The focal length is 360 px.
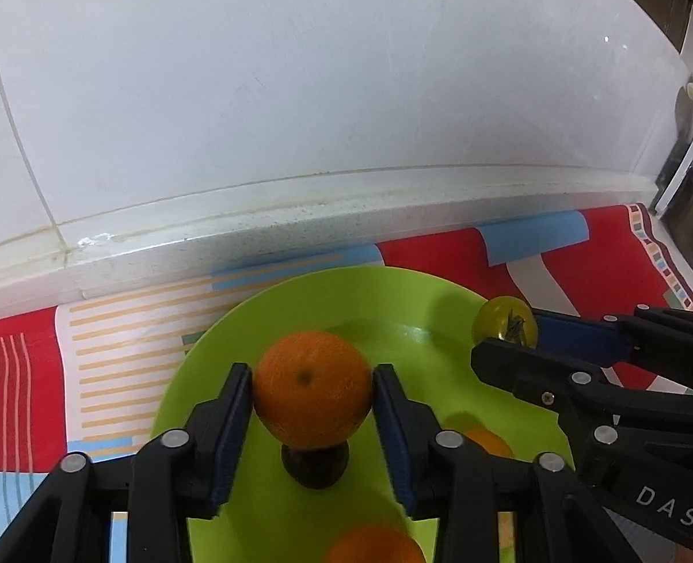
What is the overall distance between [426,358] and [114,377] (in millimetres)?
170

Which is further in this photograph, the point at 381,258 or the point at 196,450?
the point at 381,258

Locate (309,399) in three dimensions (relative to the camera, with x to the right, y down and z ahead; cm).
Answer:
(-1.0, 3.2, 9.1)

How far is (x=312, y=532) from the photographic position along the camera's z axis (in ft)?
0.409

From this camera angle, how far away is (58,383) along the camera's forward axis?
14.1 centimetres

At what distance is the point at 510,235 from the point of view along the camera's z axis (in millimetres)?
261

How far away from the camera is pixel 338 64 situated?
14.5 centimetres

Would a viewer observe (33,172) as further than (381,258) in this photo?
No

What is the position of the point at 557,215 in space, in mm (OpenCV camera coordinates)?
(201, -61, 288)

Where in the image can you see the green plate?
(224, 353)

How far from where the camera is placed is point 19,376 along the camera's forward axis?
132 mm

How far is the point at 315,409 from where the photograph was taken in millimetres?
91

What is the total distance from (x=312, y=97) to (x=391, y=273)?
0.107m

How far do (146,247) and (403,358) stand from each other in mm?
151

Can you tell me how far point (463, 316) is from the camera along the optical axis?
0.648ft

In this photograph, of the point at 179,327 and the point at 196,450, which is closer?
the point at 196,450

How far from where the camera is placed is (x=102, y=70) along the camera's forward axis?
0.101 metres

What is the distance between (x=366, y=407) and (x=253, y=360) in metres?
0.080
